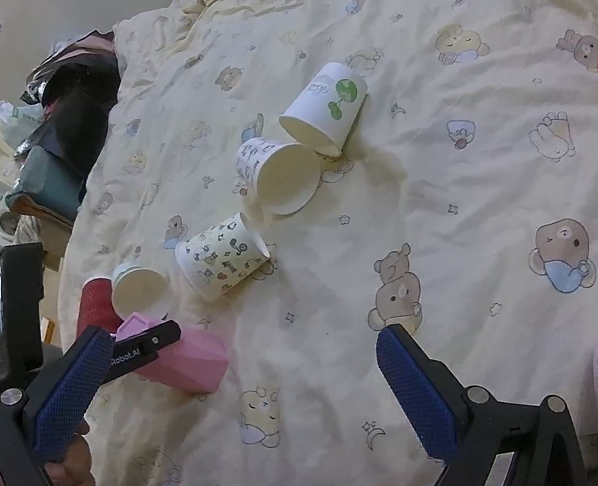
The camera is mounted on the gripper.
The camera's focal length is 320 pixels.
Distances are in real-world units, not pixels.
range pixel [384, 188] to pixel [55, 74]: 1305 mm
camera range to pixel [55, 74]: 855 mm
distance from pixel [472, 168] to pixel [232, 20]: 676 mm
less depth (pixel [21, 4] vs pixel [225, 50]): Pixel [225, 50]
nearer item, pixel [232, 20] vs pixel [384, 188]: Pixel [384, 188]
camera range to pixel [472, 168]: 229 mm
pixel [219, 35] range from camera: 623 mm
distance pixel [219, 35] to pixel [21, 4]: 1384 mm
